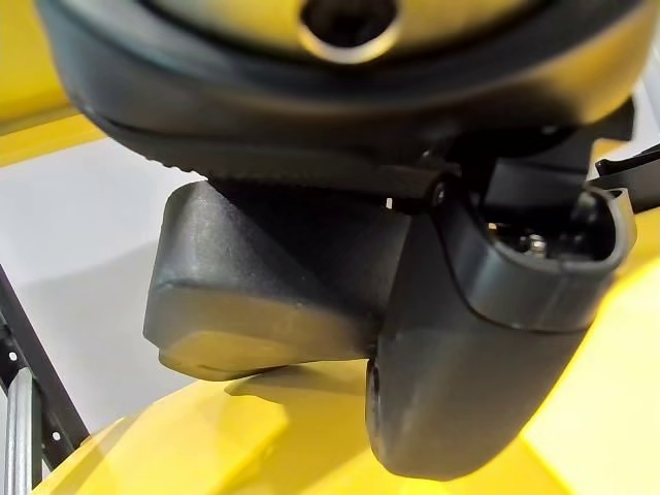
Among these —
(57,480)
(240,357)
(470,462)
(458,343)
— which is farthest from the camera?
(57,480)

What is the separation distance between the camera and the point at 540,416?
0.10m

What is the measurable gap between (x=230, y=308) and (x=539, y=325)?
0.257 feet

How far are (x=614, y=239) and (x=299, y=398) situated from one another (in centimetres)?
11.2

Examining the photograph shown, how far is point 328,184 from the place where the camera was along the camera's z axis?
7.1cm

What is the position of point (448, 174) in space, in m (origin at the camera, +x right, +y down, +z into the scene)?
(0.021, -0.017, 0.063)

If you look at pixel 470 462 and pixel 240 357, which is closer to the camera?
pixel 470 462

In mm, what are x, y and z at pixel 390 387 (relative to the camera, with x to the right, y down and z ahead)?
(12, 33, 80)

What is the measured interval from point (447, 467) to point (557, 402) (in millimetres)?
46

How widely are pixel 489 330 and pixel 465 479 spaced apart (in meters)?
0.06

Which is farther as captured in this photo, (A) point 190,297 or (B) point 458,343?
(A) point 190,297

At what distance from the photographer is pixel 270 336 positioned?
0.10 meters

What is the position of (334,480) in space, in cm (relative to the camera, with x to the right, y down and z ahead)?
(-0.3, 6.5, 9.1)

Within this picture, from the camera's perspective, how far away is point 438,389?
2.82 inches

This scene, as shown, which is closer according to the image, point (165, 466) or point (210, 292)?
point (210, 292)

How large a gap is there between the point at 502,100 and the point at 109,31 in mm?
59

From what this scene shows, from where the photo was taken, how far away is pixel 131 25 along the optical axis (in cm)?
4.2

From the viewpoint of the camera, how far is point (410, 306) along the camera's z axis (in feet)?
0.24

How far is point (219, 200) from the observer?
8.9 cm

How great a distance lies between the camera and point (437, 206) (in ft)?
0.21

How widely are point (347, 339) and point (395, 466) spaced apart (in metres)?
0.04

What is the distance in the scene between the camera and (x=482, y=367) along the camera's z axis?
67 millimetres

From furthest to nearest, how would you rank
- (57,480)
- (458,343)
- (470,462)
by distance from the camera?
(57,480) > (470,462) > (458,343)
